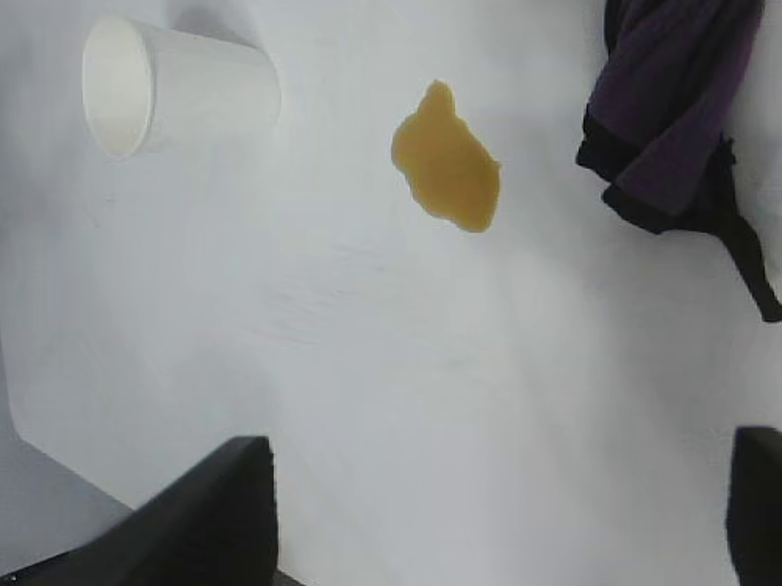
### If crop_x is updated from the stain's center x to the rag's center x, does the crop move toward the left or right?
right

### If the picture stays fixed, which way must the frame move to put the cup in the centre, right or left?
left

### If a pointer landed on the rag when it was meant for the stain, which direction would correct it, left or right?
left

### Panning which way, right or left, would carry the cup out of view before it ever reaches the centre?
right

### Scanning this photo from bottom to top, which do you reach first, the rag or the stain?
the stain

